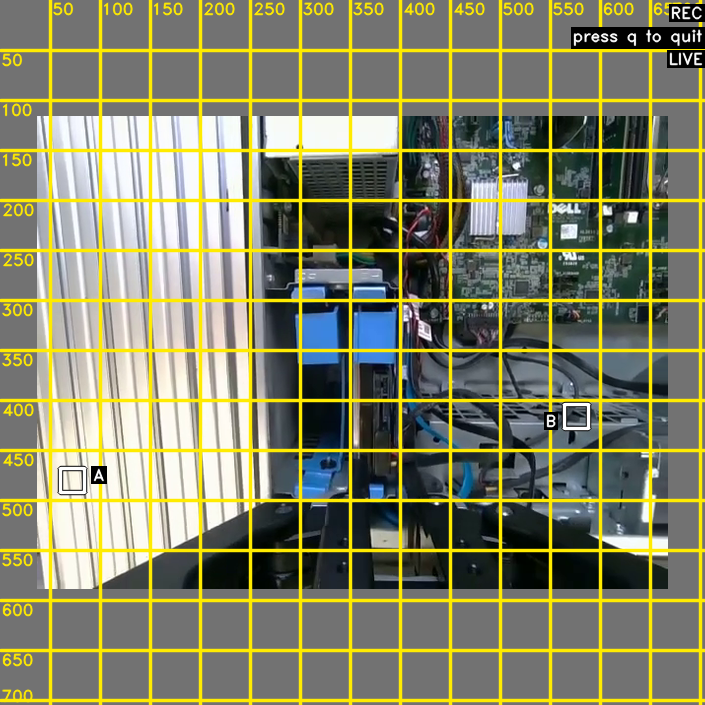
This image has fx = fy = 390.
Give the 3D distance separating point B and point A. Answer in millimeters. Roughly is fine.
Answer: 457 millimetres.
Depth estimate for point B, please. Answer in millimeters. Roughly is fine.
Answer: 269 millimetres.
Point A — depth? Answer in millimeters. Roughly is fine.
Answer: 385 millimetres.
